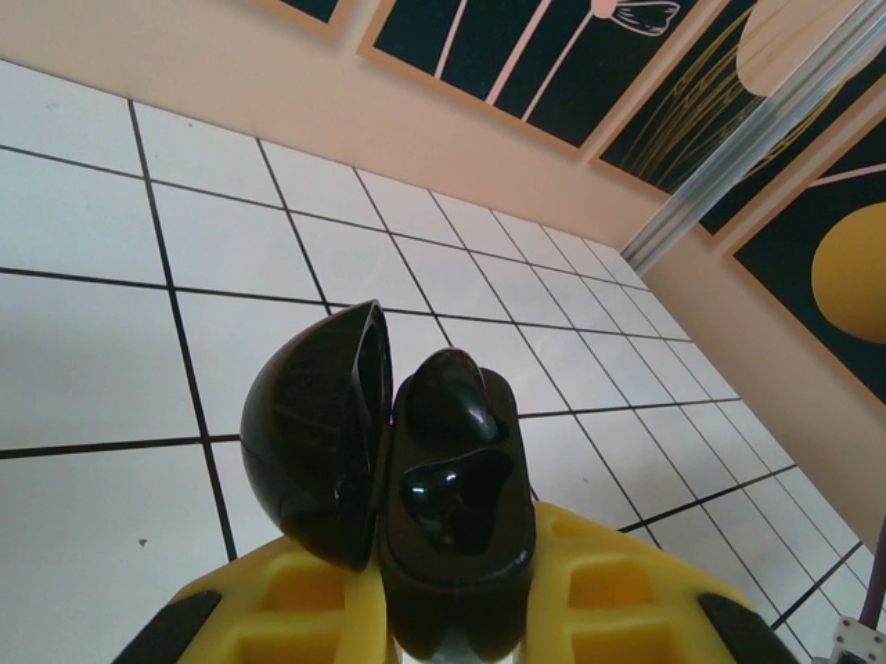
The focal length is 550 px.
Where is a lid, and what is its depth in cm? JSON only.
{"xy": [316, 432], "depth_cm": 6.5}
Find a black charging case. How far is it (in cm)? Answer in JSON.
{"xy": [446, 477], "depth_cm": 7.4}
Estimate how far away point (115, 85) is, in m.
0.397
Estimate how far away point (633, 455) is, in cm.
46.5
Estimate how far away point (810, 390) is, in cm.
72.1
